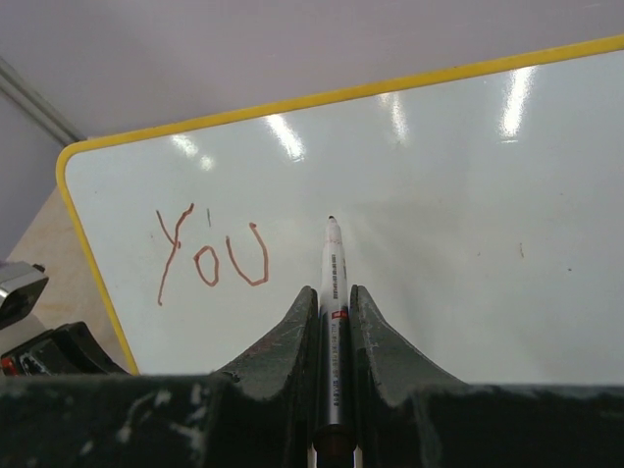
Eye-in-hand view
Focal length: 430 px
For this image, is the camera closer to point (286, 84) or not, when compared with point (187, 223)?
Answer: Nope
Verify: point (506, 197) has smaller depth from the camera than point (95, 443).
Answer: Nope
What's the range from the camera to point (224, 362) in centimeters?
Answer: Approximately 29.8 centimetres
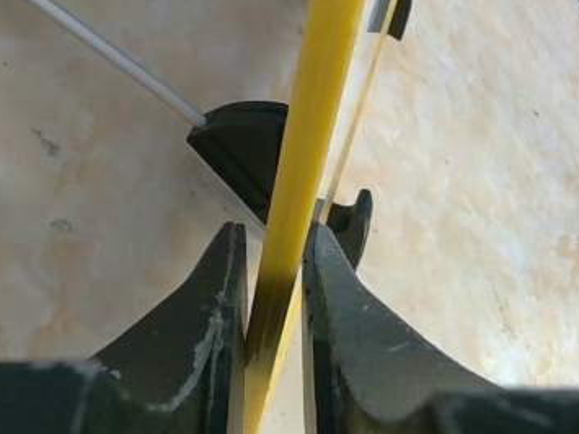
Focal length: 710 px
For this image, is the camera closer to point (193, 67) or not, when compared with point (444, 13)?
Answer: Yep
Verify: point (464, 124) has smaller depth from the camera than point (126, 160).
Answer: Nope
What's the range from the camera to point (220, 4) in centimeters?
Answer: Approximately 28.8 centimetres
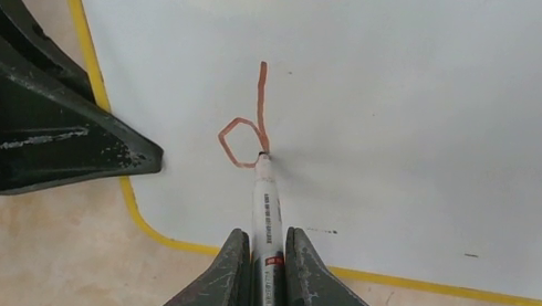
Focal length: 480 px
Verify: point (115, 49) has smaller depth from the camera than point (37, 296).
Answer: Yep
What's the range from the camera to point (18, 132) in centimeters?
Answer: Approximately 22.2 centimetres
